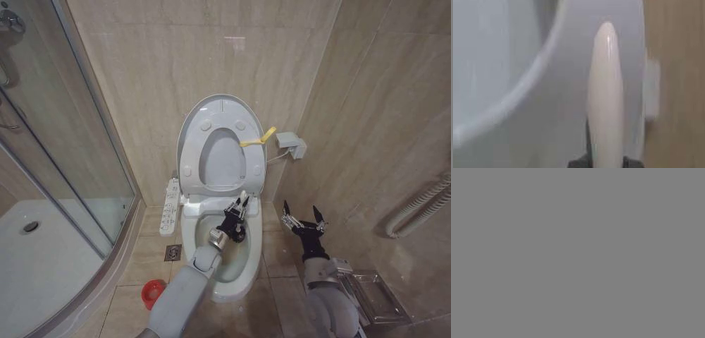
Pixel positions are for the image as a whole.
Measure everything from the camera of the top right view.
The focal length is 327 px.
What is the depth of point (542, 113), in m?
0.244
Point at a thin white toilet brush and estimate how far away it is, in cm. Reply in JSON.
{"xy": [604, 114], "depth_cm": 17.7}
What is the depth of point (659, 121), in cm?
66.7
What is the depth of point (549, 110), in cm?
24.8
